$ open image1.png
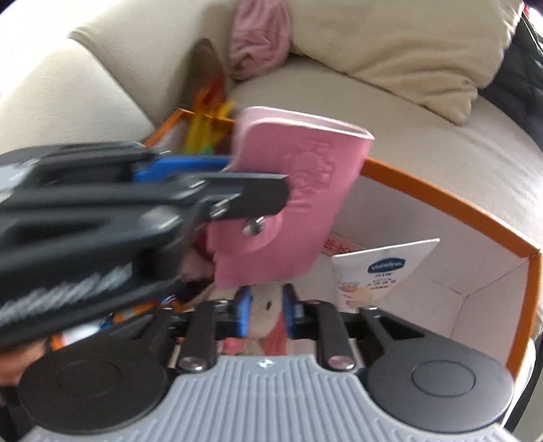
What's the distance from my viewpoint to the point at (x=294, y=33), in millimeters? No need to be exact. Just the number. 368
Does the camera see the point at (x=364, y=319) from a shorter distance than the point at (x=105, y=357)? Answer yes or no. no
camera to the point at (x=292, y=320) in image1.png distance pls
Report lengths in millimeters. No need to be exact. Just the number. 94
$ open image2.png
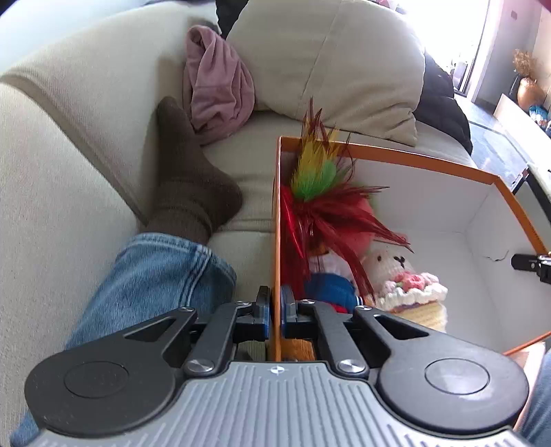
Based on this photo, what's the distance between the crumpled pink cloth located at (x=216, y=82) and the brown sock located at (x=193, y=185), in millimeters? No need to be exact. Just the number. 192
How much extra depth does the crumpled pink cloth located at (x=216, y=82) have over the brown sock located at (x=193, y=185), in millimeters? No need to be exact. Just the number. 62
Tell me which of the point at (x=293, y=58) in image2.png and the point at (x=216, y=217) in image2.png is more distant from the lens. point at (x=293, y=58) in image2.png
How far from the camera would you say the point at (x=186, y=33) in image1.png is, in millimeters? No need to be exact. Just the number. 324
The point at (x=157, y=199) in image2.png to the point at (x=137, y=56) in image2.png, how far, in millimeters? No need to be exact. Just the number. 231
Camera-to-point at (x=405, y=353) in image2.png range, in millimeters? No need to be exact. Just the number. 62
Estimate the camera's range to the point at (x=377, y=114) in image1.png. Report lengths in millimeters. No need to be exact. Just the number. 331
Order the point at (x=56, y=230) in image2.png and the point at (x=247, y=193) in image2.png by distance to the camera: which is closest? point at (x=56, y=230) in image2.png
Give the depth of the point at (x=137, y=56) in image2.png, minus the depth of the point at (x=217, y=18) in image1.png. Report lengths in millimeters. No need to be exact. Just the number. -70
